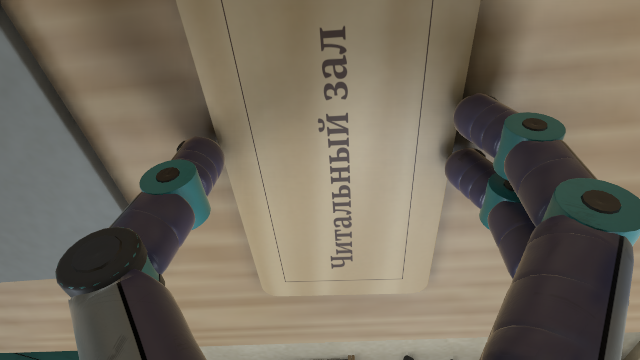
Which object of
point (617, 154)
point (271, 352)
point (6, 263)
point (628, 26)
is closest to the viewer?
point (628, 26)

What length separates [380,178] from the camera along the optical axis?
0.432 ft

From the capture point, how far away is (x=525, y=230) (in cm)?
8.9

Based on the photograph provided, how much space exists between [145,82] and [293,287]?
4.39 inches

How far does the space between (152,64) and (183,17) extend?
0.83 inches

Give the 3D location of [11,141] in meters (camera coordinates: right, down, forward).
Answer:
(-0.105, -0.013, 0.123)

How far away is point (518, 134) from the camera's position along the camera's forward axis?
87mm

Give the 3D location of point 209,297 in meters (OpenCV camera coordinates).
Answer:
(-0.058, 0.062, 0.190)

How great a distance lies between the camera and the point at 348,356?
6.684 ft

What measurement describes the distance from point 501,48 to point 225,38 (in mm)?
79

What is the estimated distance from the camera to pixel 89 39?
0.107 metres

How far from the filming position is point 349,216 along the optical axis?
0.472ft

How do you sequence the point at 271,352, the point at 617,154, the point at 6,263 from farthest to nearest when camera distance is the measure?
1. the point at 271,352
2. the point at 6,263
3. the point at 617,154

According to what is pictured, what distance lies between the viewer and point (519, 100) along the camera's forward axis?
0.379ft

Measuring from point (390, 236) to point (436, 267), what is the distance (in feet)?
0.117

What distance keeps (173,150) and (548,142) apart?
4.56 inches

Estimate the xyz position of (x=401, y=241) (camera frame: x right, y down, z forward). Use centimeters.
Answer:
(3.4, 2.6, 15.3)

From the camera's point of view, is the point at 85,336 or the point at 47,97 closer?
the point at 85,336

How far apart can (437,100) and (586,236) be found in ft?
0.205

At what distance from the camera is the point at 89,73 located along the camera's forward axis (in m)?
0.113

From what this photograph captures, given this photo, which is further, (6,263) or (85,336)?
(6,263)

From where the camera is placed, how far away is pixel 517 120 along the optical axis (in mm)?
91
